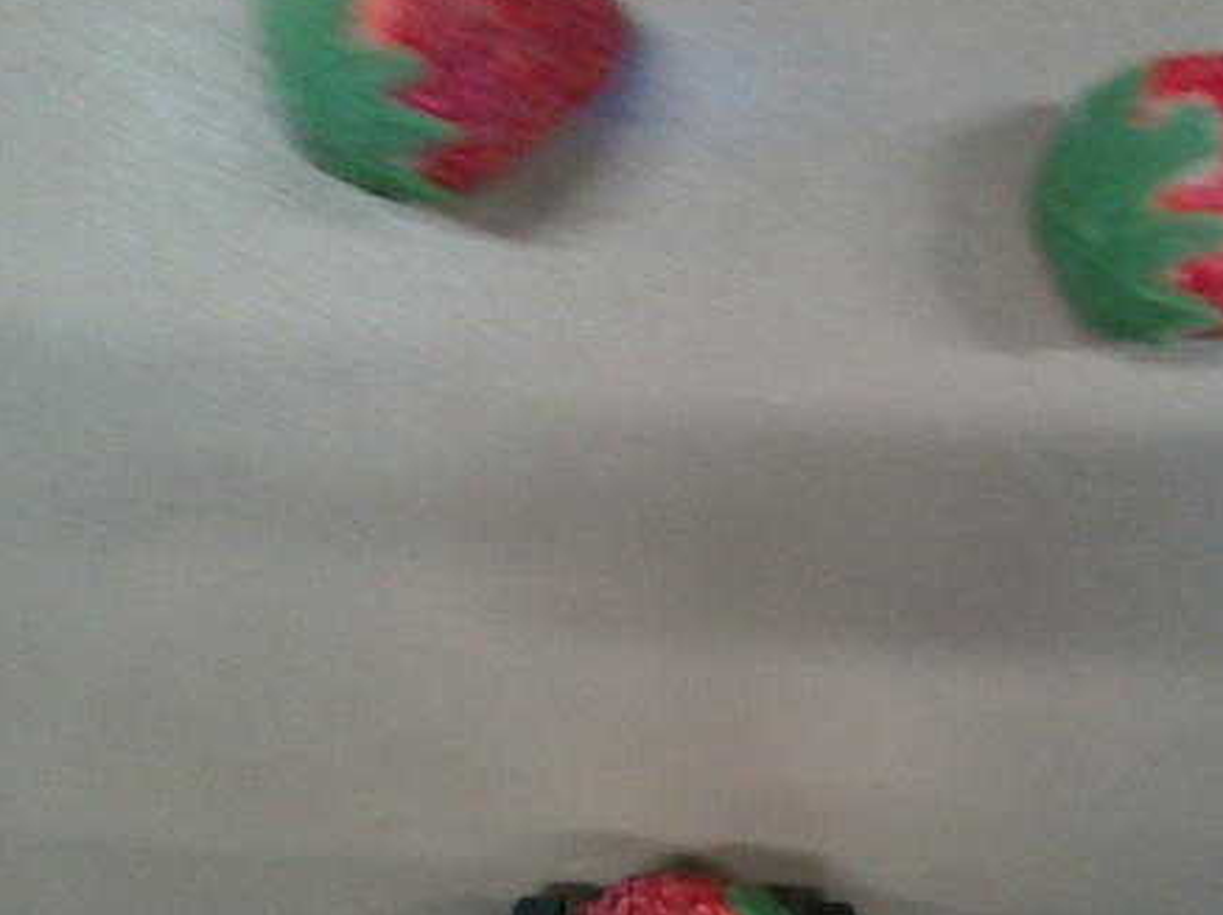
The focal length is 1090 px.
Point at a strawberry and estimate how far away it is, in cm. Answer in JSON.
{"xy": [1182, 186], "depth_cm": 11.1}
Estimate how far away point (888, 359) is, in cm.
14.1
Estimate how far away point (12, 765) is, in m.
0.156
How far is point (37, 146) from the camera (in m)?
0.137
